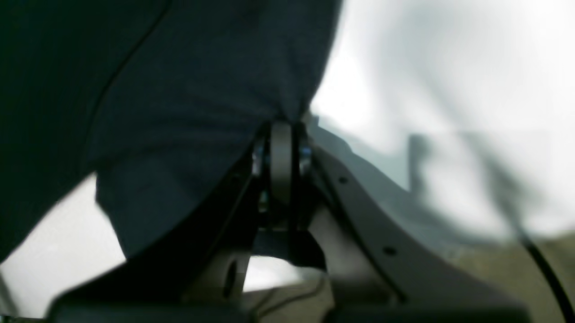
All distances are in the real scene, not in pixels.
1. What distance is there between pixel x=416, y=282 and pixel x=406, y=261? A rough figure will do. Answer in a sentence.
They're about 6 mm apart.
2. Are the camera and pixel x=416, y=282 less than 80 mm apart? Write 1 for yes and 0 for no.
1
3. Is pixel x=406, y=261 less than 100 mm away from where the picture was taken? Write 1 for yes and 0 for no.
1
